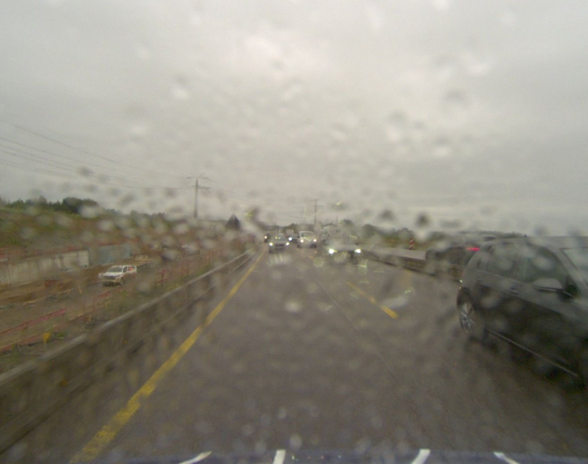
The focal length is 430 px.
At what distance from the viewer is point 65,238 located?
65185 mm

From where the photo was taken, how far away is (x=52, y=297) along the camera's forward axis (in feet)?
111

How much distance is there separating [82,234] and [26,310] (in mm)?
46510

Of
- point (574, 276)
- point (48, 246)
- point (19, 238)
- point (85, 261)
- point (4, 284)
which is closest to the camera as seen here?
point (574, 276)

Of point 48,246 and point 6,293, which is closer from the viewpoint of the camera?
point 6,293

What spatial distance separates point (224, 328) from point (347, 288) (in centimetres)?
578

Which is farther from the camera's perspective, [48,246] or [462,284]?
[48,246]

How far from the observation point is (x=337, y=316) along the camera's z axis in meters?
8.56

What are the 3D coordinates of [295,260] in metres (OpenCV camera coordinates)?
(0.13, 1.72, 26.06)

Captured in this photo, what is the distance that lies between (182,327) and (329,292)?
522 cm

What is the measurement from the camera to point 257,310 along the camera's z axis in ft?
30.6

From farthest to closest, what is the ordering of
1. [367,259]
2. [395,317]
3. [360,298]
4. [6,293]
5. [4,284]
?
[4,284] > [6,293] > [367,259] > [360,298] > [395,317]

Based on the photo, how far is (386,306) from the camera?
9.56 metres

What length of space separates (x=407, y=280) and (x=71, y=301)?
1095 inches

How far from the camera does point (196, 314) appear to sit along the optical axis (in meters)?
8.86

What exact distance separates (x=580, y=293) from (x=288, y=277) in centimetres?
1153

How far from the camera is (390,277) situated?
50.6ft

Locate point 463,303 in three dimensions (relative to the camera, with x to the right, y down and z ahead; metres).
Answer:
(2.41, 1.01, 6.09)

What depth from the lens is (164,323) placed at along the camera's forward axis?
723cm

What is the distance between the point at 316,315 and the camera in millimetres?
8601

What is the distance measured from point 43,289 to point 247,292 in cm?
3533

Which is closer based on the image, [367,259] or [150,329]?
[150,329]

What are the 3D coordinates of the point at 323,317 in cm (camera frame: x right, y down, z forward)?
(60, 170, 845)
